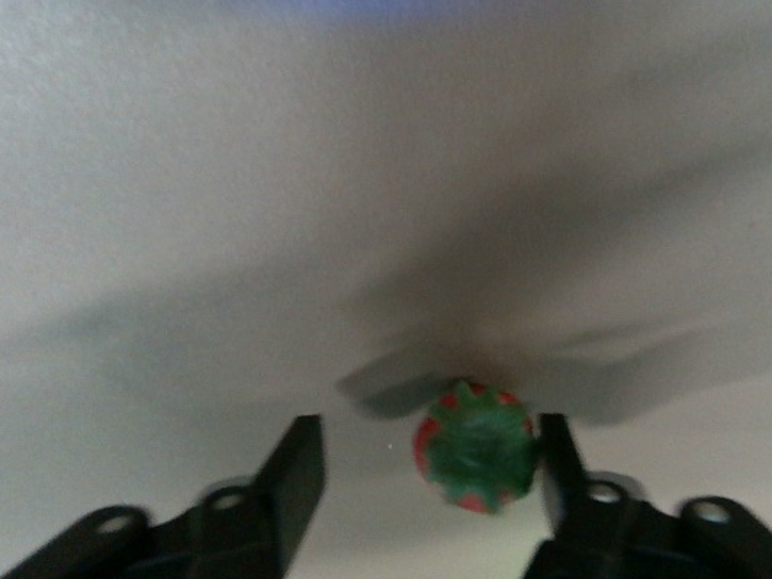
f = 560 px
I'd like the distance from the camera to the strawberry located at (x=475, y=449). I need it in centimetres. 14.0
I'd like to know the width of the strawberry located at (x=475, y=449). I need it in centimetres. 3.2
